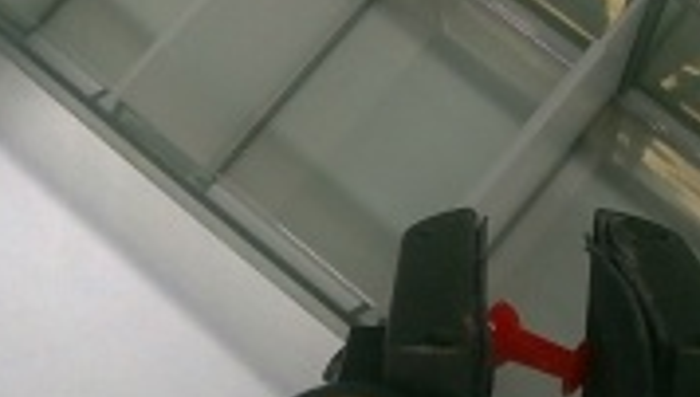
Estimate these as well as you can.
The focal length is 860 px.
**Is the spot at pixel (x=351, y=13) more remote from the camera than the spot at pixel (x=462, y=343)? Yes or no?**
Yes

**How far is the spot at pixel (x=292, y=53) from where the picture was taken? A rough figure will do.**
16 cm

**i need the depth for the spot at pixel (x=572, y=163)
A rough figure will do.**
15 cm

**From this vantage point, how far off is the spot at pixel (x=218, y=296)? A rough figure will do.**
16 cm

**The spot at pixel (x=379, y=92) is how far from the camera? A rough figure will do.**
16 cm

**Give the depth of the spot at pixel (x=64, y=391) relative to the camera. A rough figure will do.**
16 cm

